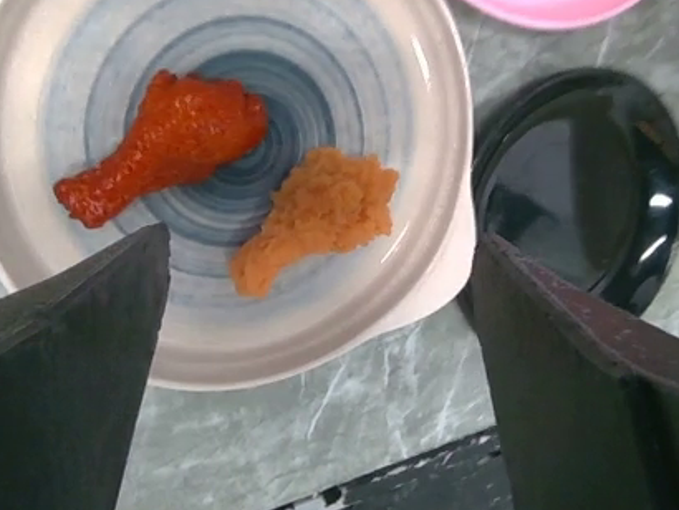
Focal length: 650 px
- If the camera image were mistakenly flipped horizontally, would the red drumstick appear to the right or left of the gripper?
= right
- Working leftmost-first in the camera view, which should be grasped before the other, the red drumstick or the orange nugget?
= the red drumstick
